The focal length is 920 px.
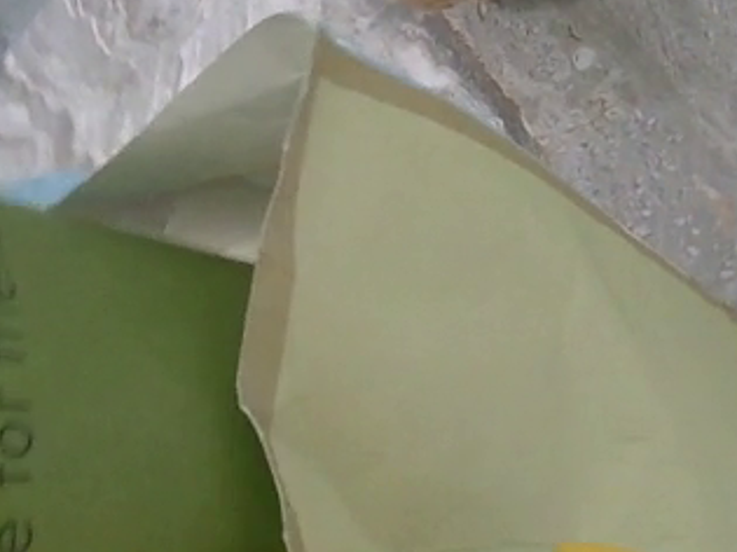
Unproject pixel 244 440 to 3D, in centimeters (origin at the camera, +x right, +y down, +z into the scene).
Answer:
(-1.3, 1.7, 9.5)

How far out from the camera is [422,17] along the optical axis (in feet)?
1.441

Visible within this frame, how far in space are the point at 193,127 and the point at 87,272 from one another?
0.038 meters

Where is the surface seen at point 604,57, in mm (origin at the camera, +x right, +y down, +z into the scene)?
(100, -92, 377)

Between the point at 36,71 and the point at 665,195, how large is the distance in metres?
0.451

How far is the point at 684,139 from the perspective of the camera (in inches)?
13.72

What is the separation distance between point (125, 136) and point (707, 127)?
0.346 meters

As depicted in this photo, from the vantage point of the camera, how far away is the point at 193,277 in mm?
106

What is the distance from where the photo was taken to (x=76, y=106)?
0.588 m

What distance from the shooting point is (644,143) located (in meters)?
0.357

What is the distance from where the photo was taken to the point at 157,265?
103mm

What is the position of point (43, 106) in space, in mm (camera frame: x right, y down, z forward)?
(-214, -112, 611)

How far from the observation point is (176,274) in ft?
0.340

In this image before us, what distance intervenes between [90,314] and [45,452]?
0.62 inches

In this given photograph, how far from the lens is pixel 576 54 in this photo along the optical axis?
0.384 metres

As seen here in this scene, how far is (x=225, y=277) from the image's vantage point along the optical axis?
111 millimetres

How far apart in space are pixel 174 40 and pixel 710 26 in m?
0.320
